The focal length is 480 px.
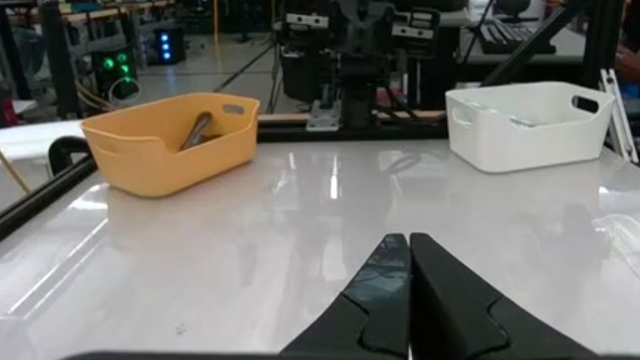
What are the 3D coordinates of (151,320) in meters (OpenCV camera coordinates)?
(-0.133, 0.112, 0.391)

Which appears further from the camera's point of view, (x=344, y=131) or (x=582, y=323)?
(x=344, y=131)

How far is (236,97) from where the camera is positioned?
727 mm

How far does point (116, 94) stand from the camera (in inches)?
130.08

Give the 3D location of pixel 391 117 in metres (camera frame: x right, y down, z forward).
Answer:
(0.120, -0.103, 0.787)

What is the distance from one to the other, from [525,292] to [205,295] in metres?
0.268

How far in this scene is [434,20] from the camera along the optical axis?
0.555 metres

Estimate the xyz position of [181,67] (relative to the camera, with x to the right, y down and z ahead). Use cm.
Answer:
(-106.9, -87.6, 382.0)

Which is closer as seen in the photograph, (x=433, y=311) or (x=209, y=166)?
(x=433, y=311)

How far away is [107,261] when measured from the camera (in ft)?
1.568

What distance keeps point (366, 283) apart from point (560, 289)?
36.5 centimetres

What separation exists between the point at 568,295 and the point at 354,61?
1.507ft

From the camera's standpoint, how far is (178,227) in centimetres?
53.1

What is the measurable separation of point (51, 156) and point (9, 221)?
0.625 ft

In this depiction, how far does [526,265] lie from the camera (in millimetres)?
417

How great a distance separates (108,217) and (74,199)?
83mm

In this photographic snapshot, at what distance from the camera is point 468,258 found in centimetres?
43.6

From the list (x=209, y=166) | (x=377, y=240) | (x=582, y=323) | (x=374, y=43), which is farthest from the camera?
(x=209, y=166)

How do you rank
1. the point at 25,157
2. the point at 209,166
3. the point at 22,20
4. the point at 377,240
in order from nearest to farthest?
the point at 377,240
the point at 209,166
the point at 25,157
the point at 22,20

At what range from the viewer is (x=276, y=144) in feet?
2.485

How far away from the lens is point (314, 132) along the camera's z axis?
0.761m

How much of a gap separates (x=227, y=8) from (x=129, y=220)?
3603mm

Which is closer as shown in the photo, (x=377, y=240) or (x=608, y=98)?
(x=377, y=240)
